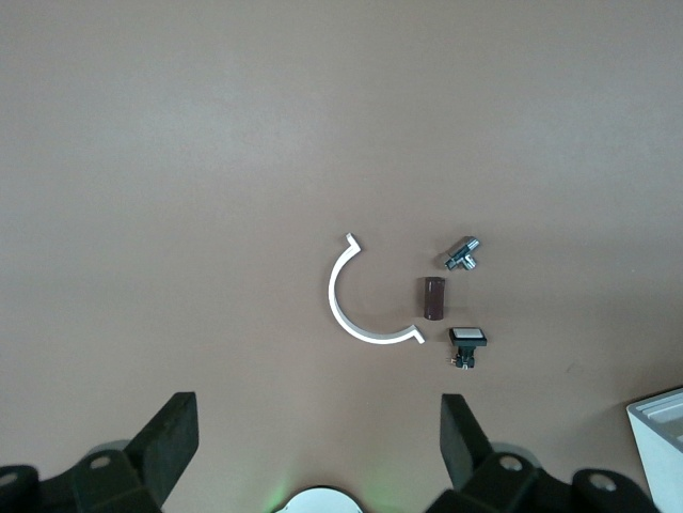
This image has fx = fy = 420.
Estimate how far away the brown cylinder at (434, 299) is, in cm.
62.5
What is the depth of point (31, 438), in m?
0.713
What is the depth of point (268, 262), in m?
0.635
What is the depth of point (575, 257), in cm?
61.8
